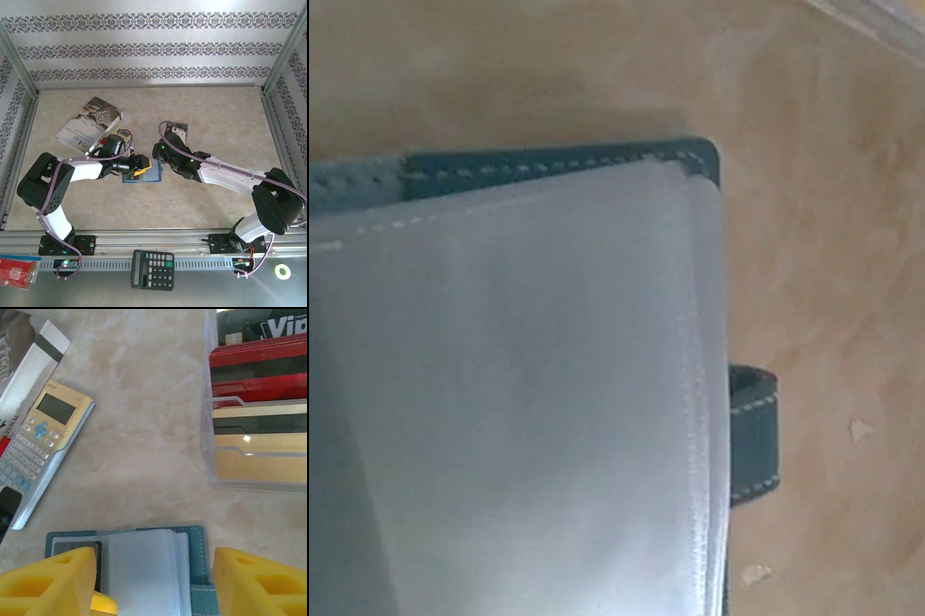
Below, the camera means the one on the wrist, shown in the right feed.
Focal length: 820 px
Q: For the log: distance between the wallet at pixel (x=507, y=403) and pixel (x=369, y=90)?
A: about 40 mm
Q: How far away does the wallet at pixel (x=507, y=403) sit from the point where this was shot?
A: about 106 mm
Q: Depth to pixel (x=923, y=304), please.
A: about 225 mm
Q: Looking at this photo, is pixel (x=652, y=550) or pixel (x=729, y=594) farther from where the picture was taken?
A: pixel (x=729, y=594)
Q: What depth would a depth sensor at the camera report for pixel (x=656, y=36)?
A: about 134 mm
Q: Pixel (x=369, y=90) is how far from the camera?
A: about 101 mm
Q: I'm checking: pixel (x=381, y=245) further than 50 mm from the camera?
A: yes
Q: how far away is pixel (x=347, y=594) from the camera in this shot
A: about 94 mm
